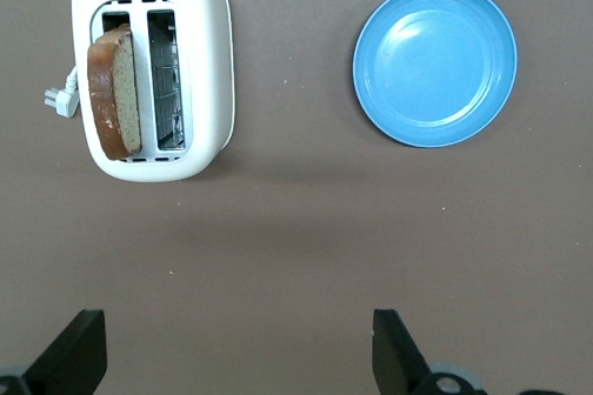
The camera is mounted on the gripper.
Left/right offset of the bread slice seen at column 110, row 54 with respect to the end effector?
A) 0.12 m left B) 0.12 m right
A
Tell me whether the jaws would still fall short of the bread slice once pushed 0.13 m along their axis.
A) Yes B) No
A
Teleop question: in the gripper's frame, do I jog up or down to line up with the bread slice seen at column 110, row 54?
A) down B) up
B
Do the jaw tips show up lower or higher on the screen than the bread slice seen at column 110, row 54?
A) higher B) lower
B
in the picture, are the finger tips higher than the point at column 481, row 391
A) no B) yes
B
